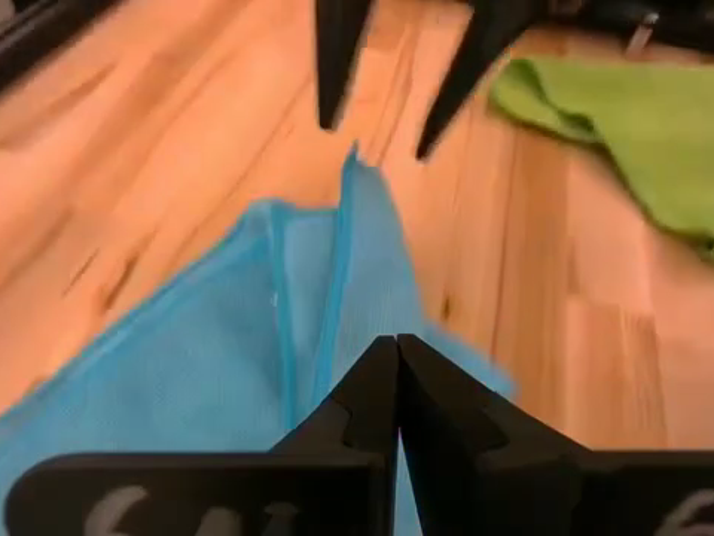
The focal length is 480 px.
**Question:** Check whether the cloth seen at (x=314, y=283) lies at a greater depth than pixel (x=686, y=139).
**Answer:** nope

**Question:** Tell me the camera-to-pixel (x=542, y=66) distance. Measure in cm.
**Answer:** about 35.0 centimetres

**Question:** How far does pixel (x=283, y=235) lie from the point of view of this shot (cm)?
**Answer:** about 23.5 centimetres

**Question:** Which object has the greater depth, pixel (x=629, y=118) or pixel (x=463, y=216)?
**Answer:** pixel (x=629, y=118)

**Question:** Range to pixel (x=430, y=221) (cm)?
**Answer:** about 26.8 centimetres

